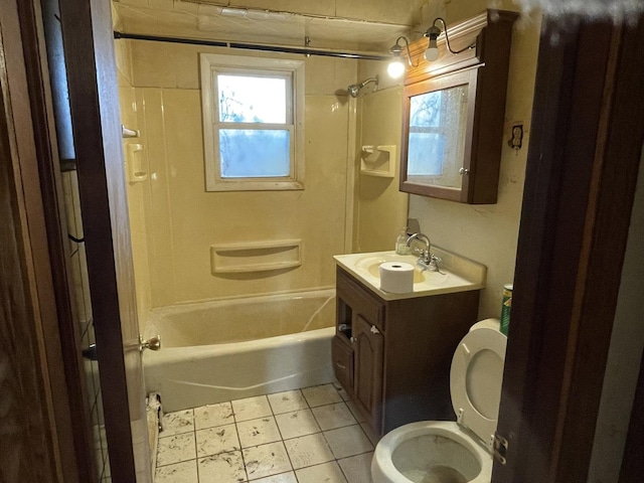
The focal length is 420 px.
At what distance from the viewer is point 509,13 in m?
1.63

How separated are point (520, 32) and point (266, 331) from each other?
2468mm

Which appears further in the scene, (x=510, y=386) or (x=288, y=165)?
(x=288, y=165)

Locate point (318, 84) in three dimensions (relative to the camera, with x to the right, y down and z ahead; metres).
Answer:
(-0.03, -1.14, 3.01)

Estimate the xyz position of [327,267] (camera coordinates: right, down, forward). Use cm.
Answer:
(4, 21, 338)

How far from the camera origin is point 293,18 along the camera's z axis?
229cm

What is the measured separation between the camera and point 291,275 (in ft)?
10.8

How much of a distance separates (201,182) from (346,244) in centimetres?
122

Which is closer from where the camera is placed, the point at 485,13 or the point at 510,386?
the point at 510,386

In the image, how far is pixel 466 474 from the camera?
5.34 ft

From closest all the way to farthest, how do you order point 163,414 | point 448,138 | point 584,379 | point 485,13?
point 584,379
point 485,13
point 448,138
point 163,414

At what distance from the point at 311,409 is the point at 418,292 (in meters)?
1.05

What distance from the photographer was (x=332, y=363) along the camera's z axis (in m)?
2.61

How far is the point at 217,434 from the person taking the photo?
7.14ft

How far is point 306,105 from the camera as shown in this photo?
3.01 metres

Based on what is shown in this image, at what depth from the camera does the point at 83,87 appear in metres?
0.70

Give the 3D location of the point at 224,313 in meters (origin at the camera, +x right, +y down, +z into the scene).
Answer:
(-0.72, 0.53, 3.07)

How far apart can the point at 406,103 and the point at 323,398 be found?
1.76 metres

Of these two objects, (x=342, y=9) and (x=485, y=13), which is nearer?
(x=485, y=13)

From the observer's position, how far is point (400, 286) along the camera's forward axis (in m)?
1.80

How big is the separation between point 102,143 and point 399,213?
6.87 ft

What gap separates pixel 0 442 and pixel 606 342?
3.15 feet

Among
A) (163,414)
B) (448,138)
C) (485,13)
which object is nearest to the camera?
(485,13)
